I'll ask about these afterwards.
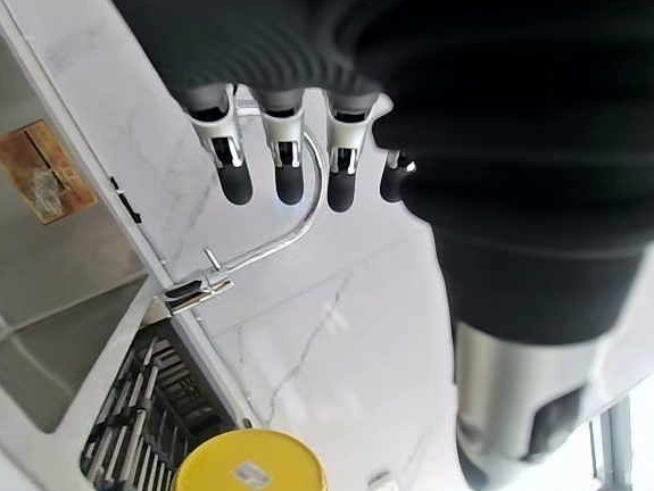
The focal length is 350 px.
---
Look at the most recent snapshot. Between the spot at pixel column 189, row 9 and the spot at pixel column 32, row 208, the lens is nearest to the spot at pixel column 189, row 9.
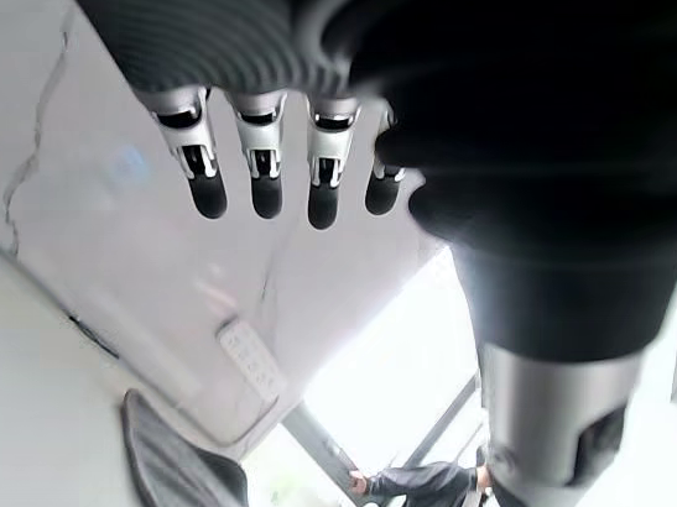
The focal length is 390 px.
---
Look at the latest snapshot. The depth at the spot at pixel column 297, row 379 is 91 centimetres.
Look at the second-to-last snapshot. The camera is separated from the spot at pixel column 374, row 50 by 6 centimetres.
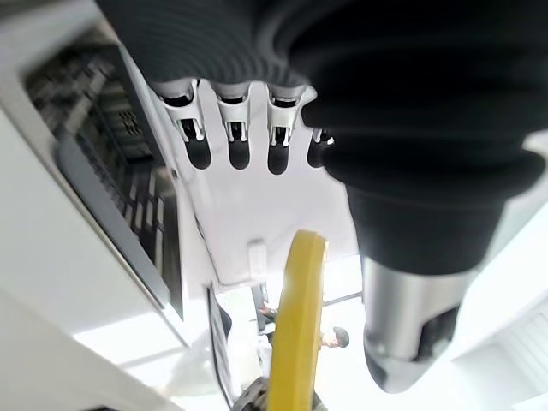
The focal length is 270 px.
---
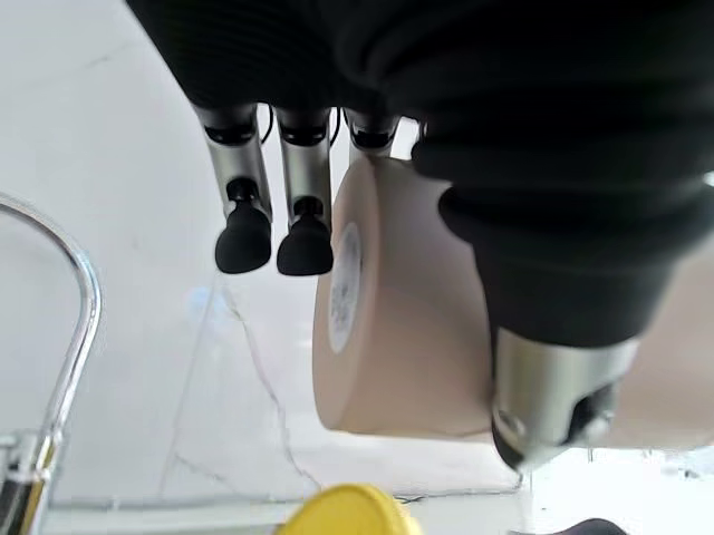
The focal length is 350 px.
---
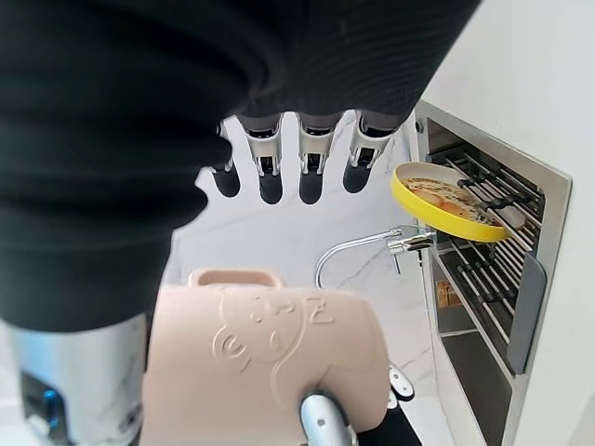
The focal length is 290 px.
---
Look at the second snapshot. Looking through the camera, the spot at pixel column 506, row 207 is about 6 centimetres away.
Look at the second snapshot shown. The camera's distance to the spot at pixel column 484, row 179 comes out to 6 centimetres.
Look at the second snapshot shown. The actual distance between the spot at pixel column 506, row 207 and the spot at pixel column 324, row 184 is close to 12 centimetres.
